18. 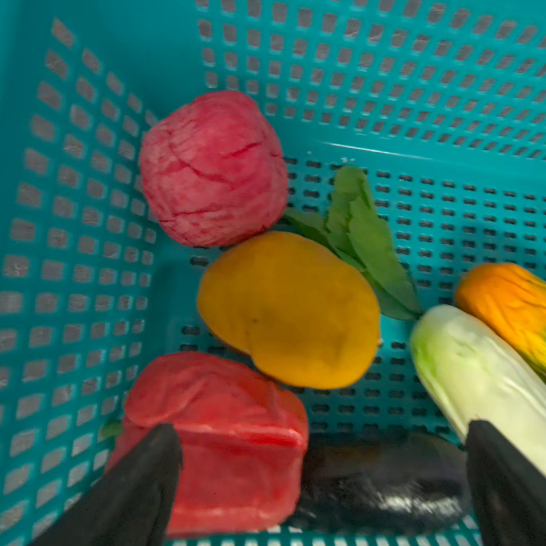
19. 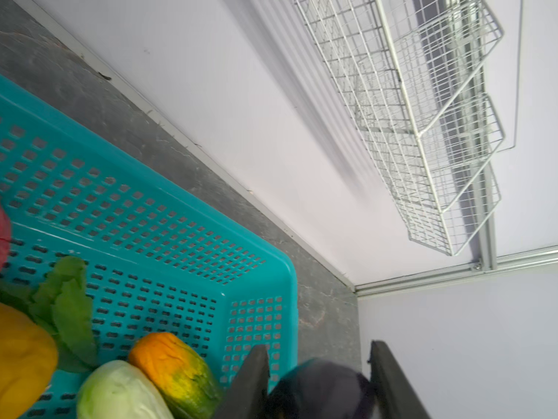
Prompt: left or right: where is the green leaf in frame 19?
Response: left

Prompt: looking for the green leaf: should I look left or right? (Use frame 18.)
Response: right

